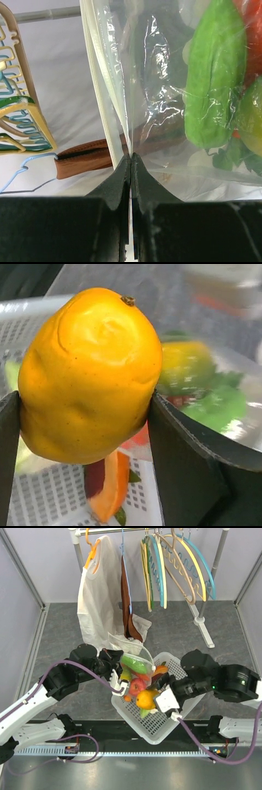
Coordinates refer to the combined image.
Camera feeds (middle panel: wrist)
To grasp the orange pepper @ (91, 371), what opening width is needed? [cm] 6.0 cm
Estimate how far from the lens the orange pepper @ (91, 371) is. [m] 0.117 m
